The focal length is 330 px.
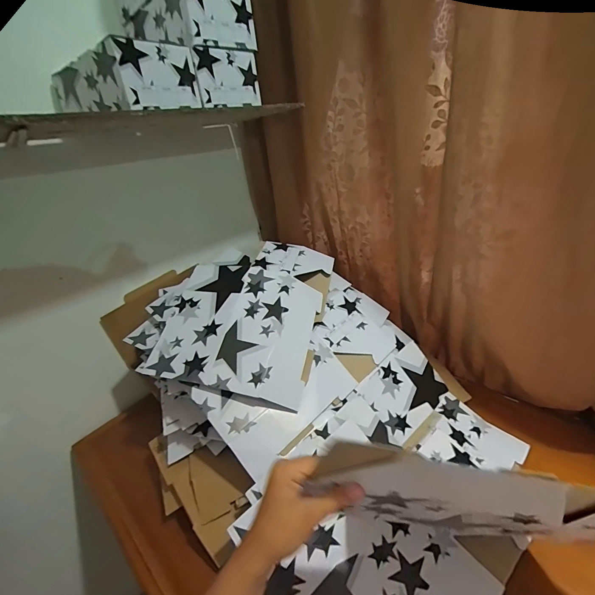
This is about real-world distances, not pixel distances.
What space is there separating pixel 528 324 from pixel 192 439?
71.2 centimetres

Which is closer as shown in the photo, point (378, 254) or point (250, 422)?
point (250, 422)

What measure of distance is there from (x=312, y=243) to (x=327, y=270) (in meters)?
0.25

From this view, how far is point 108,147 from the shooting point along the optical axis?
656 mm

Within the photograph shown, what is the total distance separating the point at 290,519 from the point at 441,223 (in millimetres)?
614

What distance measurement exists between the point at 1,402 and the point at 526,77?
1.14 metres

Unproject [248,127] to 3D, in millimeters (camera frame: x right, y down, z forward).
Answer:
(-144, -502, 983)

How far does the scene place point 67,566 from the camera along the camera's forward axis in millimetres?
983

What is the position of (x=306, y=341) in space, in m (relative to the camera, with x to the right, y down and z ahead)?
(0.018, 0.091, 0.693)

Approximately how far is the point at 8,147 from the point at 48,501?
88.3cm

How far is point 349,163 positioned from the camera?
2.545 feet

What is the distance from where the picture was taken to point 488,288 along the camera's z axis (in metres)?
0.66

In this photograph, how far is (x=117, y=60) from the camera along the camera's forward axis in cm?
49.1

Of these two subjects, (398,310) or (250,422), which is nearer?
(250,422)

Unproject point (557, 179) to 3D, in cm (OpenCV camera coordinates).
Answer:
(41.4, -18.7, 52.8)

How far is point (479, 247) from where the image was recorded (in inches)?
24.81

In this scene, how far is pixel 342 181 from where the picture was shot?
0.82 m

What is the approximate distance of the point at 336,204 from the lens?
2.868ft

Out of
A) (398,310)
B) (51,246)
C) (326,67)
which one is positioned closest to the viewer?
(51,246)

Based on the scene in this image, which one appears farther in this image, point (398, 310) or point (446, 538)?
point (398, 310)

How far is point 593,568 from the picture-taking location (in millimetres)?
501

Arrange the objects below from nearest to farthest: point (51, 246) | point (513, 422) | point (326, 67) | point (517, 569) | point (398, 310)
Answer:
1. point (517, 569)
2. point (51, 246)
3. point (326, 67)
4. point (513, 422)
5. point (398, 310)

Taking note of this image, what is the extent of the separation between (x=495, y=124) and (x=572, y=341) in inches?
16.30
